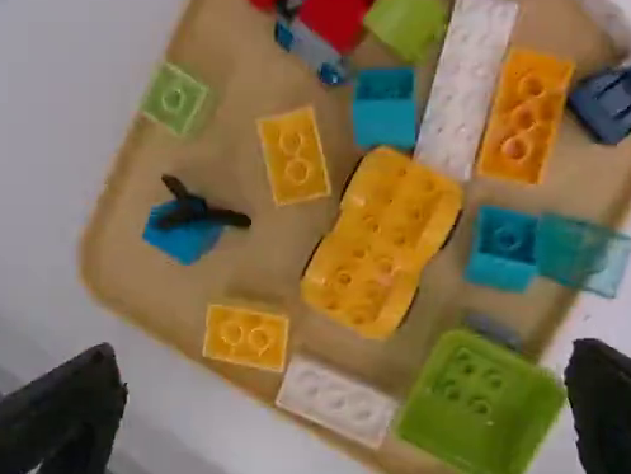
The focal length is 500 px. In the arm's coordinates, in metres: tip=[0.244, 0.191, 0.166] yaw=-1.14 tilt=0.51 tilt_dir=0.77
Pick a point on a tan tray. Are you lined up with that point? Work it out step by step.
Tan tray: pixel (232, 272)
Where the gripper would land: (405, 261)
Offset right in the picture ≈ -0.107 m
Offset up in the picture ≈ -0.011 m
Picture right, in the arm's axes = (cos(yaw), sin(yaw)) = (cos(-1.14), sin(-1.14)) = (0.418, -0.909)
Picture up, in the arm's axes = (-sin(yaw), cos(yaw)) = (0.909, 0.418)
Move = offset right × picture right + offset up × picture up = -0.107 × (0.418, -0.909) + (-0.011) × (0.909, 0.418) = (-0.055, 0.093) m
New position = tip + move = (0.244, 0.191) + (-0.055, 0.093) = (0.189, 0.284) m
Distance to move = √((-0.055)² + 0.093²) = 0.108 m
Lined up (within 0.02 m)? 0.108 ≥ 0.02, so no
